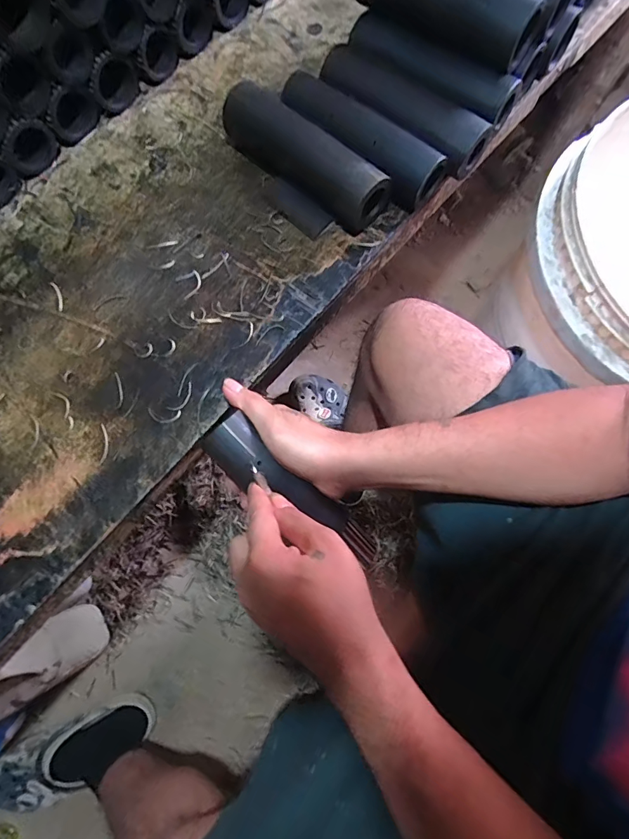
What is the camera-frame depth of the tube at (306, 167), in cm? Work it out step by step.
Edges: (225, 99), (380, 214)
Real size across the line of sight ~ 18.8 cm
Size in the image = sqrt((380 - 225)**2 + (214 - 99)**2) = 193 px
Focal length ~ 430 px
Depth = focal length * real size / size in the image = 430 * 18.8 / 193 = 41.9 cm
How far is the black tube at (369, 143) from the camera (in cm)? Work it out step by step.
Edges: (289, 77), (433, 189)
Real size across the line of sight ~ 18.0 cm
Size in the image = sqrt((433 - 289)**2 + (189 - 77)**2) = 182 px
Depth = focal length * real size / size in the image = 430 * 18.0 / 182 = 42.5 cm
